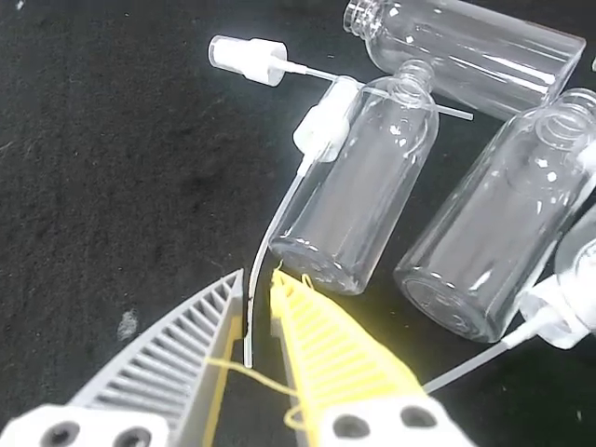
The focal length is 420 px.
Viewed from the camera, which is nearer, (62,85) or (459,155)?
(459,155)

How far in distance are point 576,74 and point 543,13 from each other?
0.046 metres

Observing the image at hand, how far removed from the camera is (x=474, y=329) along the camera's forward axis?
0.505ft

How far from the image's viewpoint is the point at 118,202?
0.228 meters

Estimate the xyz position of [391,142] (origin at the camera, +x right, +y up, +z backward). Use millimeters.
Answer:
(45, 33, -182)

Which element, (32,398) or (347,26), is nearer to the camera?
(32,398)

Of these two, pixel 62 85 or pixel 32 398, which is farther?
pixel 62 85

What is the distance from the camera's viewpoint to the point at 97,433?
6.9cm

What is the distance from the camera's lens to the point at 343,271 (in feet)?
0.519

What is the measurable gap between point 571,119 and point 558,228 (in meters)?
0.047

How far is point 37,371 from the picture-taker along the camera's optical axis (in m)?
0.190

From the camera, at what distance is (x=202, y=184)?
0.731 ft

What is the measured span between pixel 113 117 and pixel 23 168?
0.061 metres

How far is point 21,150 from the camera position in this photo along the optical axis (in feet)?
0.864

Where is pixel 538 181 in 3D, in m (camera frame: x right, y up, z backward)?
(0.097, 0.014, -0.164)

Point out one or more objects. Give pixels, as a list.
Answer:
- thin tube [265, 237]

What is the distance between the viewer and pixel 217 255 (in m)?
0.201

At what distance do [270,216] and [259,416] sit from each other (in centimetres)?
8.9
